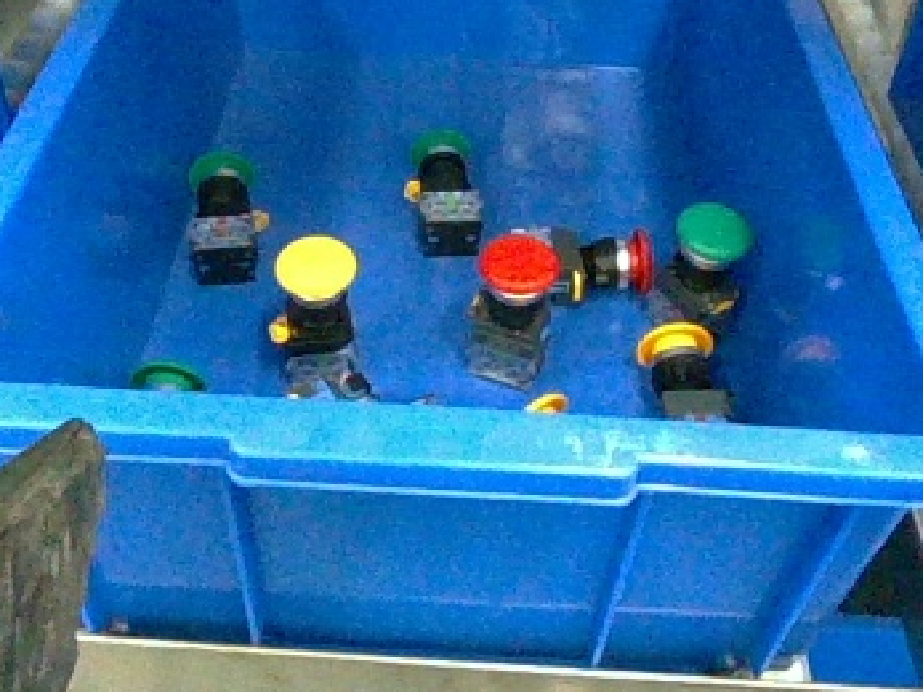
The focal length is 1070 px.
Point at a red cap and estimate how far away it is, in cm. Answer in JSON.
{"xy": [517, 270], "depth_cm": 51.6}
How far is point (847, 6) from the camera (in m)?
0.716
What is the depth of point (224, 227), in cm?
60.2
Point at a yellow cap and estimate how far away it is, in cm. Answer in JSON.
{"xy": [312, 272], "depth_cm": 51.8}
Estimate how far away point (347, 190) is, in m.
0.670
